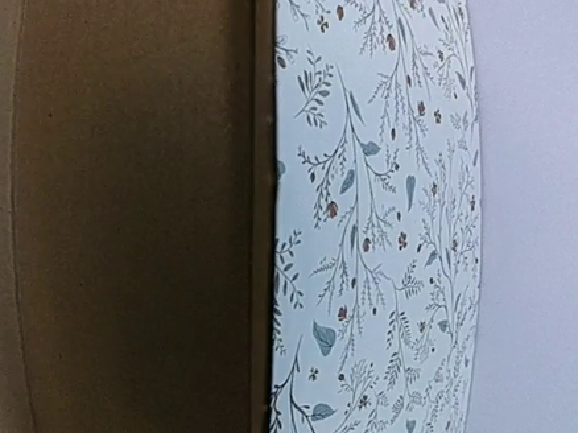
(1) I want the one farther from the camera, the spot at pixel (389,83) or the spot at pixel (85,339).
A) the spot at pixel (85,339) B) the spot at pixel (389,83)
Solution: B) the spot at pixel (389,83)
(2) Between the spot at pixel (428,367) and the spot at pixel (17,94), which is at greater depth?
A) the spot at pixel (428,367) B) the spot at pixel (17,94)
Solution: A) the spot at pixel (428,367)
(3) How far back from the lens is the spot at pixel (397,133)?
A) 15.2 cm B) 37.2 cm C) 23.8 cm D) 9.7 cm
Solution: B) 37.2 cm
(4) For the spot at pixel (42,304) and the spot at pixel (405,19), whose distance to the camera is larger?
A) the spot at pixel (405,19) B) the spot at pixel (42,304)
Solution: A) the spot at pixel (405,19)
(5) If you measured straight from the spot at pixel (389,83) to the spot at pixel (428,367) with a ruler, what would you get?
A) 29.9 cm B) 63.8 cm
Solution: A) 29.9 cm
